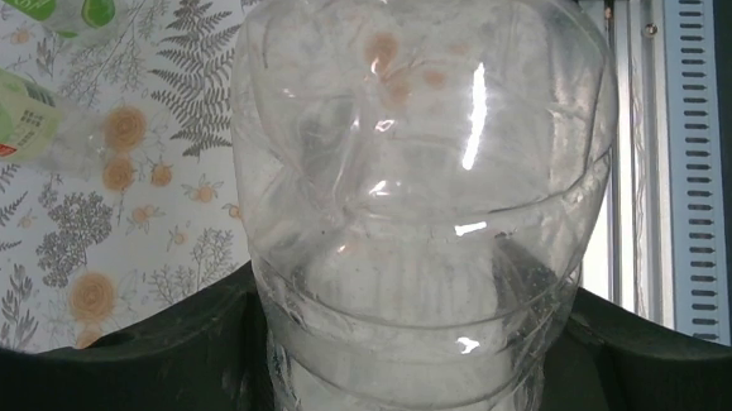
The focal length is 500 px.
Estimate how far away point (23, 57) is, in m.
0.453
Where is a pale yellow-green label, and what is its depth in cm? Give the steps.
Location: (28, 115)
Edge pixels: (29, 81), (29, 161)
Apparent size = 161 − 81 = 80 px
Actual size ≈ 5.8 cm
Depth = focal length × actual size ÷ apparent size = 500 × 5.8 ÷ 80 = 36.2 cm
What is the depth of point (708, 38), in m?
0.411
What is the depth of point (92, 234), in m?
0.422
